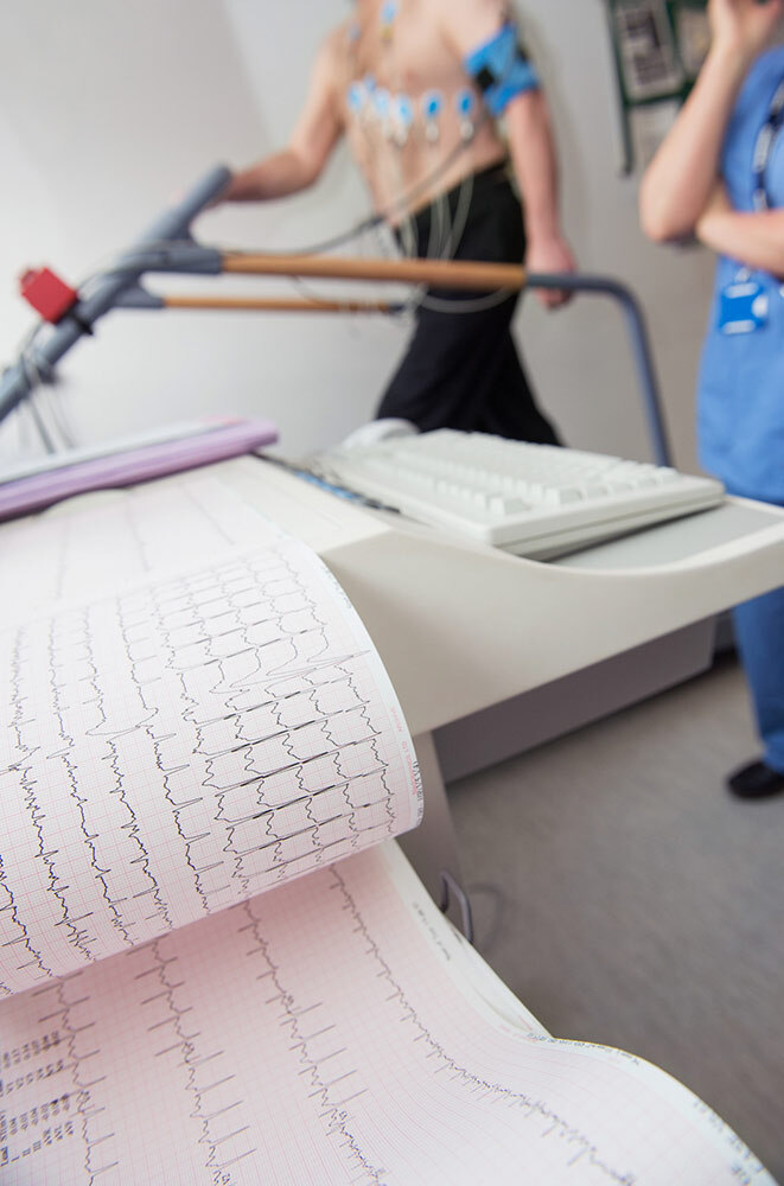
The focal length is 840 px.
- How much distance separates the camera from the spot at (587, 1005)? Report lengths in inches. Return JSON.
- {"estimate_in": 42.2}
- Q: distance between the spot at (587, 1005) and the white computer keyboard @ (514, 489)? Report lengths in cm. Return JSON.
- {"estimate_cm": 69.3}
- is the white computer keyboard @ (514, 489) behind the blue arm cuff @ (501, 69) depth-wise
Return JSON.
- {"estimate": false}
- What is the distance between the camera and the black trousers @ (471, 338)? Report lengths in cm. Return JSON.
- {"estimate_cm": 176.0}
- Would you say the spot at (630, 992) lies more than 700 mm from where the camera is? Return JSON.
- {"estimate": true}
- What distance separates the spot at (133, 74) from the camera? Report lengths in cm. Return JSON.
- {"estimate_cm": 156.4}
